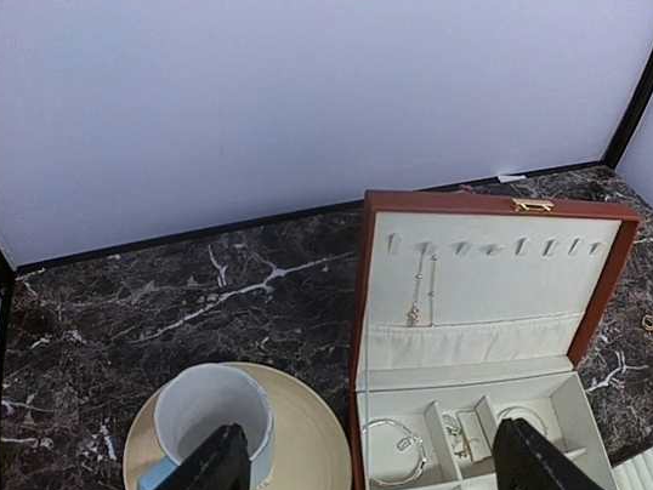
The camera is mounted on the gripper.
A crop window starts centred on the image; to move it farther from the jewelry box at pixel x=486, y=290, should it slide right or left?
1. right
2. left
Answer: 2
If the jewelry box at pixel x=486, y=290 were pushed to the left in the image, would it end up nearer the photo's centre?
1. yes
2. no
Answer: 1
